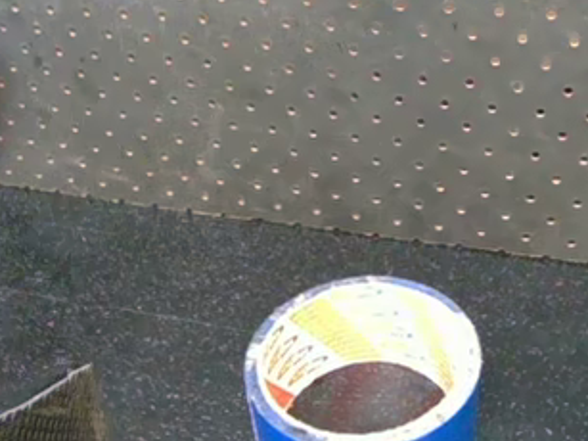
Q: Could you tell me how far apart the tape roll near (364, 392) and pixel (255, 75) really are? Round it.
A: 7 inches
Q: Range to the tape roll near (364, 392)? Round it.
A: 12 inches
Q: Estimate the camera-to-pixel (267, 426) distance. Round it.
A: 9 inches
